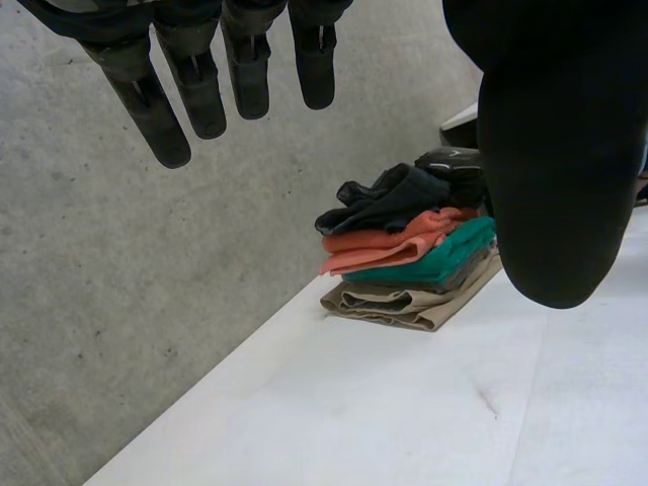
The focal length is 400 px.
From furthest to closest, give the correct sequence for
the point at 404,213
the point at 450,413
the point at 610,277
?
1. the point at 404,213
2. the point at 610,277
3. the point at 450,413

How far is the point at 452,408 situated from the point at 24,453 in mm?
538

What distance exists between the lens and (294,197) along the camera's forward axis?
0.958 m

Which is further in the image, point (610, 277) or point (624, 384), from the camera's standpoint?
point (610, 277)

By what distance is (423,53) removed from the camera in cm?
167.0

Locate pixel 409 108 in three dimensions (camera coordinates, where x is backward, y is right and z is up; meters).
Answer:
(-1.490, 0.317, 0.517)

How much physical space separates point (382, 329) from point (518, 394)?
0.236 metres

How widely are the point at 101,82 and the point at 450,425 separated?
722mm

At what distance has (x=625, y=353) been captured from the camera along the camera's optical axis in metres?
0.350

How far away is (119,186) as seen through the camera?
656 mm

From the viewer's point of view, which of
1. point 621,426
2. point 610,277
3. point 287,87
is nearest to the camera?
point 621,426

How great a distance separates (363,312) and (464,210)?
0.218 meters

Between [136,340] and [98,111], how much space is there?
0.380m

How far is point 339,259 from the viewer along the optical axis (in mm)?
630

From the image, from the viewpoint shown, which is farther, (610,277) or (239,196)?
(239,196)

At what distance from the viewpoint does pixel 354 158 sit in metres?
1.174

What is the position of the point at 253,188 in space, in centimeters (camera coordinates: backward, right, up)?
(-87.0, -15.6, 12.6)

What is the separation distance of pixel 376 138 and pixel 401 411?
101.9 centimetres

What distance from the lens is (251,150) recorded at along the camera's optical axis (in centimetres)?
88.3

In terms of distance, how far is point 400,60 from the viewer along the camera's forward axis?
58.95 inches

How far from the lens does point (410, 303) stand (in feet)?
1.755

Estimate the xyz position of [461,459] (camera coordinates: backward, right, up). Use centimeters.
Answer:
(-32.4, 11.2, -17.5)

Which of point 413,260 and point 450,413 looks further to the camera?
point 413,260
